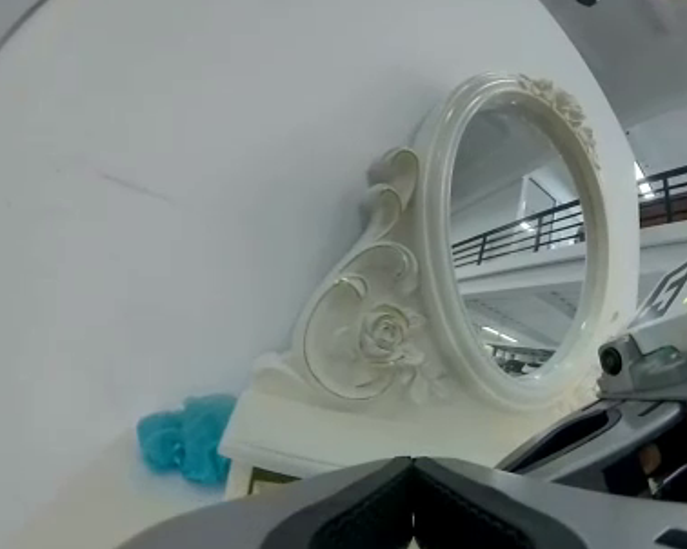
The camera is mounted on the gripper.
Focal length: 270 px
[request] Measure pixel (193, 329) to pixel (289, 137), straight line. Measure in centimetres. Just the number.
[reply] 26.0
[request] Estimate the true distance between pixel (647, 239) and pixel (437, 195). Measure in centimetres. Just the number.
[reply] 315.0
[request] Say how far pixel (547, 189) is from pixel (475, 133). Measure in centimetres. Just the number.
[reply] 23.1
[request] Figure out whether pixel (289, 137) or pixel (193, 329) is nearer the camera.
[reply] pixel (193, 329)
